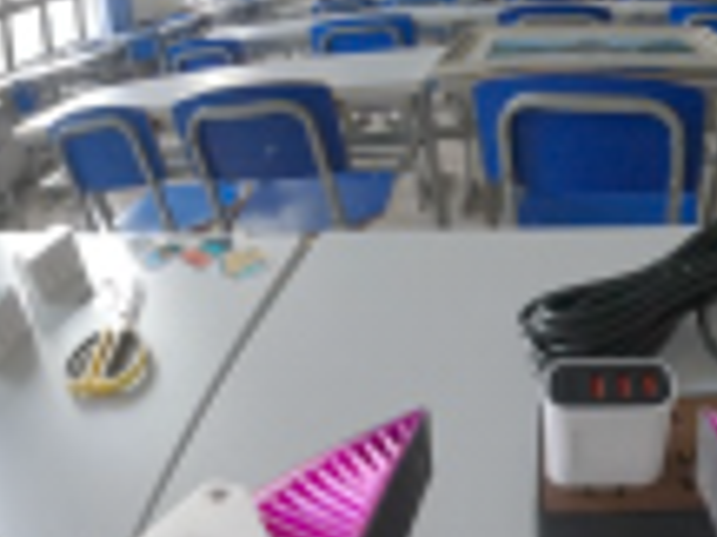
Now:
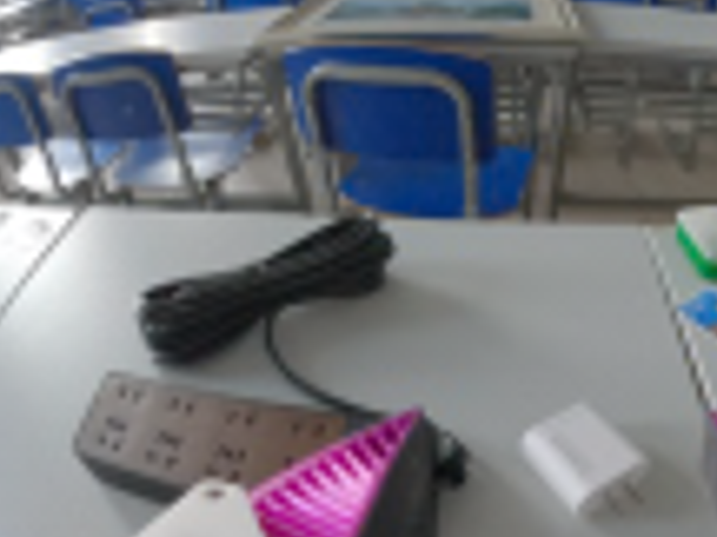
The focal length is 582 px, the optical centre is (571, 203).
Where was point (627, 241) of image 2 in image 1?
out of view
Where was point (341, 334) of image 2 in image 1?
out of view
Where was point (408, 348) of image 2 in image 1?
out of view
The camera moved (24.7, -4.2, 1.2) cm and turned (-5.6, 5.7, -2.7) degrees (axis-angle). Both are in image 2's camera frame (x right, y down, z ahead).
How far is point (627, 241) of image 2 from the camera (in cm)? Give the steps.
In image 1: out of view, so can't triangulate
Depth by eye ≈ 51.3 cm
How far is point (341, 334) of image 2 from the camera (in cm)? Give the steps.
In image 1: out of view, so can't triangulate
Depth by eye ≈ 37.9 cm
